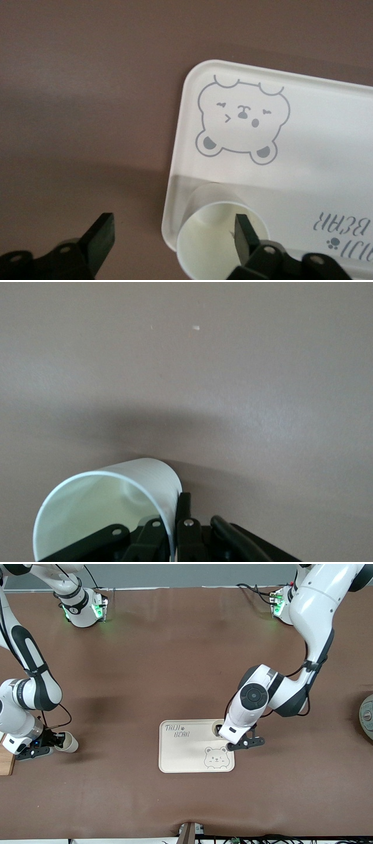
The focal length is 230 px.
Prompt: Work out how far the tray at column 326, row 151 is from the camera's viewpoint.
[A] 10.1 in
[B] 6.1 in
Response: A

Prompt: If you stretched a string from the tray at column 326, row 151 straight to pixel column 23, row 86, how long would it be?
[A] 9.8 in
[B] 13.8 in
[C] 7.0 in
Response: B

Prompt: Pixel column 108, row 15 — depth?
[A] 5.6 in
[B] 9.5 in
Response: B

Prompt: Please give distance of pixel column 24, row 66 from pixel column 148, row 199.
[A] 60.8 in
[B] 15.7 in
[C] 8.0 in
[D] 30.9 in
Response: C

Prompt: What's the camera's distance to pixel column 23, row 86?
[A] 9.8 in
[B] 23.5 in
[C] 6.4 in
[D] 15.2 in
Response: A

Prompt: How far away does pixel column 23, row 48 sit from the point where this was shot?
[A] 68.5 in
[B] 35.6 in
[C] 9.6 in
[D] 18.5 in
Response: C

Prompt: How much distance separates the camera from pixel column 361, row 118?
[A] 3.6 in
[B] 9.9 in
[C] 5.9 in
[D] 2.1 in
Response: B

